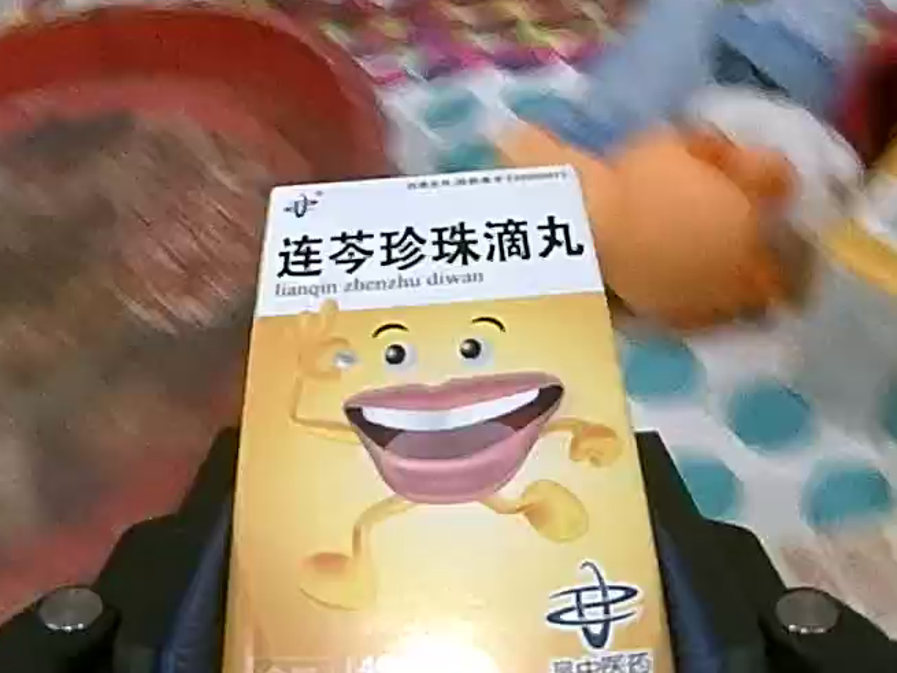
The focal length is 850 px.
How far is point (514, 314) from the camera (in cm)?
11.6
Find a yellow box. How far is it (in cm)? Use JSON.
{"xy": [438, 528], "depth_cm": 9.6}
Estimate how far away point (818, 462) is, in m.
0.196
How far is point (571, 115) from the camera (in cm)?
30.0
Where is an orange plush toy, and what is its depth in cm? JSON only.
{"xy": [682, 211], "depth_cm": 21.4}
